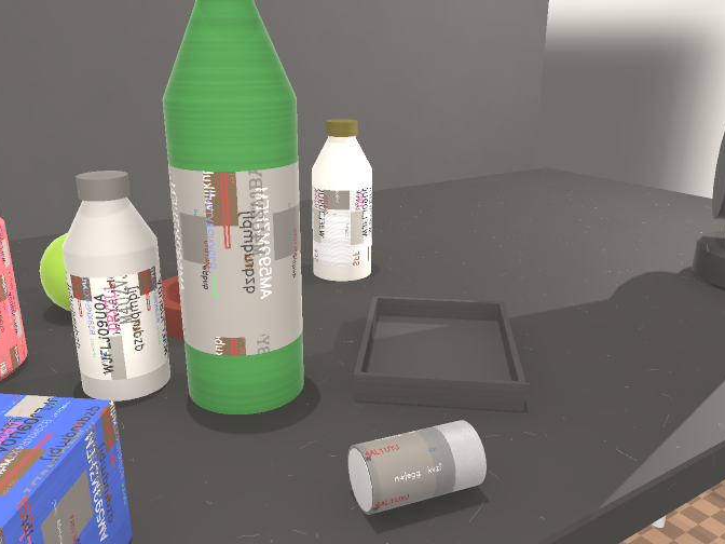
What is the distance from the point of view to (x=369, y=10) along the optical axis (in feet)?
3.233

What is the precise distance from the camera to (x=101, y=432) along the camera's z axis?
0.267 m

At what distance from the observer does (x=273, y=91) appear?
355mm

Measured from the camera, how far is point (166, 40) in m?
0.836

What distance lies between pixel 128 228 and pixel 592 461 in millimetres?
299

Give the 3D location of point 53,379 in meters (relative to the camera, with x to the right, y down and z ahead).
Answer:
(-0.210, 0.073, 0.442)

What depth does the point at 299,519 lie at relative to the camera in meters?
0.313

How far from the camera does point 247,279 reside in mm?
375

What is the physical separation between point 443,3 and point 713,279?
0.649 m

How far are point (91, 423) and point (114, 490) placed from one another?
40mm

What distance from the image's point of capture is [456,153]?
115.9 cm

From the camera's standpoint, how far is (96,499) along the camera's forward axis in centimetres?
26.4

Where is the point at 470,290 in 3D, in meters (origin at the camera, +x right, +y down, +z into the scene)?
(0.100, 0.017, 0.610)

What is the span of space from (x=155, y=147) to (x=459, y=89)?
1.735 feet

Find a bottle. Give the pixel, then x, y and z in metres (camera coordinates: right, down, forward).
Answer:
(115, 291), at (-0.149, 0.012, 0.393)

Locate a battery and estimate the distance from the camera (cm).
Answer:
(415, 466), 31.0 cm
